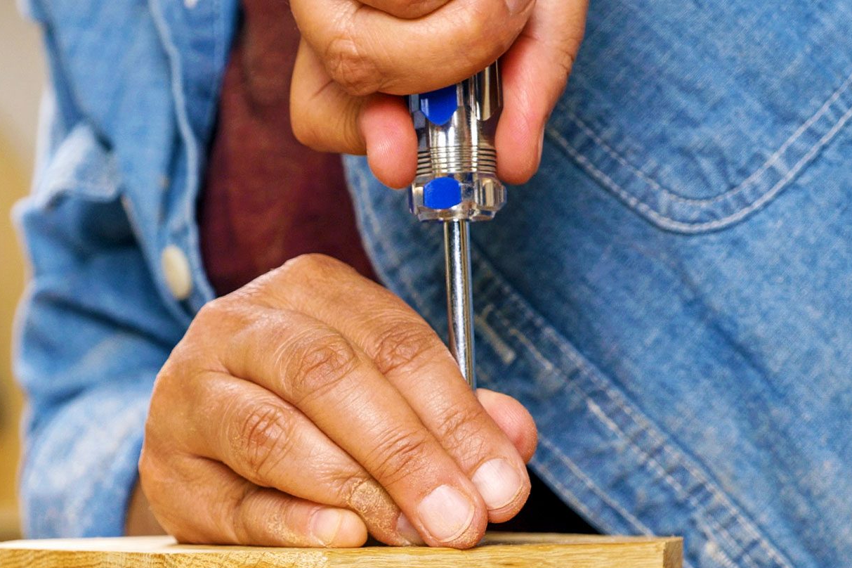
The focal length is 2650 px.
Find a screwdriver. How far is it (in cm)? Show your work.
Location: (459, 184)
Opposite edges: (459, 83), (463, 377)
Apparent span = sqrt((463 - 459)^2 + (377 - 83)^2) = 294 px
Physical span ≈ 11.1 cm
Depth = focal length * physical span / apparent span = 2650 * 11.1 / 294 = 100.1 cm
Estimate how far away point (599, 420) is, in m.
1.160
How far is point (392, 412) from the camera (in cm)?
95.2
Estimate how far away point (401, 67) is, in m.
0.972
